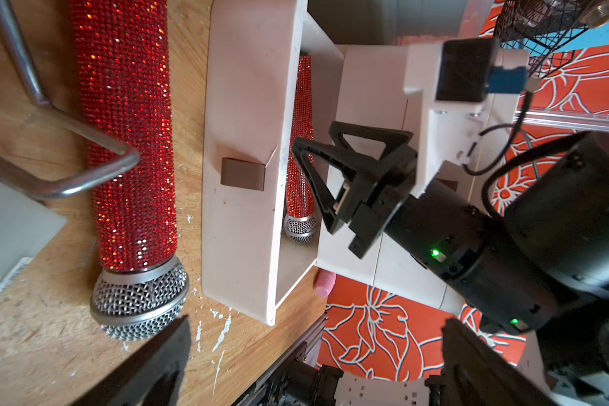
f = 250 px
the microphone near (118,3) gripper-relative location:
9.1 cm to the left / 10.8 cm up / 8.1 cm forward
